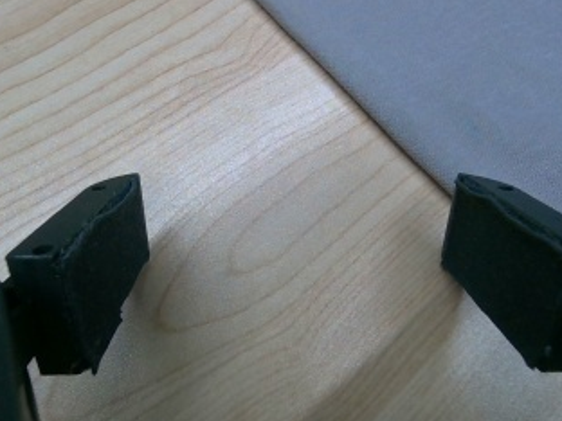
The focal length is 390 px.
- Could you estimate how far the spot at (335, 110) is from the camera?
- 14.1 centimeters
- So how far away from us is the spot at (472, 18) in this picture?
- 16.4 centimeters
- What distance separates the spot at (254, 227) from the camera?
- 12.2 centimeters
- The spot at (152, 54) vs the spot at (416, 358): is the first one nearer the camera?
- nope
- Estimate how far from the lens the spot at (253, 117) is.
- 13.5 centimeters
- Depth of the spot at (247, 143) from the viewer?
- 13.1 centimeters
